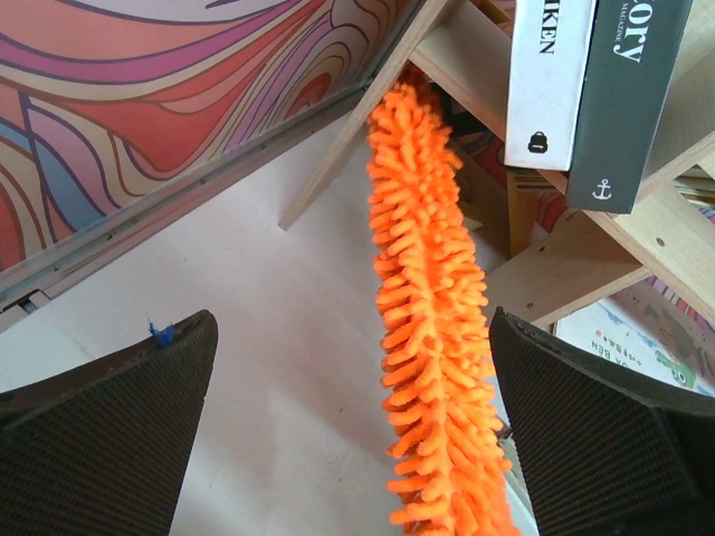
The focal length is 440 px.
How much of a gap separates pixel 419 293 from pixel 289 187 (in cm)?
29.2

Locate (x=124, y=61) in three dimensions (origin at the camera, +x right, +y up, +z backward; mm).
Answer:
(-174, 154, -326)

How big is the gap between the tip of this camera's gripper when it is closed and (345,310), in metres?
0.327

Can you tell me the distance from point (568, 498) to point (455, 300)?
193 mm

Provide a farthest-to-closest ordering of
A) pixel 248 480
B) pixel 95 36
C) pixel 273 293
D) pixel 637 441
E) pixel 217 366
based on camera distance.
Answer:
pixel 273 293 > pixel 217 366 > pixel 248 480 > pixel 95 36 > pixel 637 441

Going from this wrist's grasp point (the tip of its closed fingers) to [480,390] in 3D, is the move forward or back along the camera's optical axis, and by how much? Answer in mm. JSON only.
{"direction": "forward", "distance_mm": 119}

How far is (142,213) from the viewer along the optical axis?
1.504 ft

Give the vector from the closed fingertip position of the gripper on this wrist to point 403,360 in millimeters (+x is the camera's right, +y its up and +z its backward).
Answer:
(31, -40, -124)

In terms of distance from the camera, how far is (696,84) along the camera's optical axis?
32.0cm

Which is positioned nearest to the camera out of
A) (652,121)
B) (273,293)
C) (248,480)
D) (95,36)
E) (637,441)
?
(637,441)

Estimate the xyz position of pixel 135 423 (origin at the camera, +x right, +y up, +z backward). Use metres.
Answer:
(-0.048, -0.034, -0.095)

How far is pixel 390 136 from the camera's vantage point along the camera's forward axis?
342mm

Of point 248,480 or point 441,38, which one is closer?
point 441,38

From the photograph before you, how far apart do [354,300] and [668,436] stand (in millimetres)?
426

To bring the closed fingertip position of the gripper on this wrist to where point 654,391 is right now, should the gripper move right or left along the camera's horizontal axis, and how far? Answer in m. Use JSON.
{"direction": "right", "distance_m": 0.057}

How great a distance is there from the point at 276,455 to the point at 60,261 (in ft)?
0.869

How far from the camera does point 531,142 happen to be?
0.266m

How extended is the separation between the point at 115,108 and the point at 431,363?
317 mm

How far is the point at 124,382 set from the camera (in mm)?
90

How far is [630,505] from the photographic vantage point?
0.075 meters

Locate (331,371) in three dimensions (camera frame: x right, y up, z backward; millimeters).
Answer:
(-25, -102, -431)

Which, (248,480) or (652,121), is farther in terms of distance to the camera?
(248,480)

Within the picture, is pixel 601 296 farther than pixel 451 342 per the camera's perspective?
Yes

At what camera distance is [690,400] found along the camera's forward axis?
0.246 ft

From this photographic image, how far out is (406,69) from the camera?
33.8 cm

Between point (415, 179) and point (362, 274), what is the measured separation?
0.204 metres

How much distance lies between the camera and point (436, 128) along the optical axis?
0.353 metres
